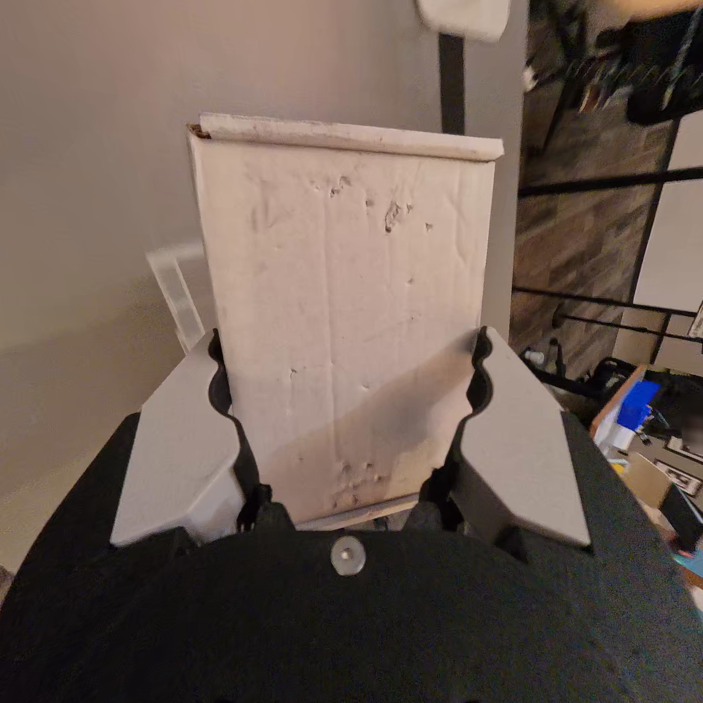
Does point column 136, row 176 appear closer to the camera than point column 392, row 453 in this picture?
No

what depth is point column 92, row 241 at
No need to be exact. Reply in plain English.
22 centimeters or so.

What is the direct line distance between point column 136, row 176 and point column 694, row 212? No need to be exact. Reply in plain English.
Just about 475 centimeters.

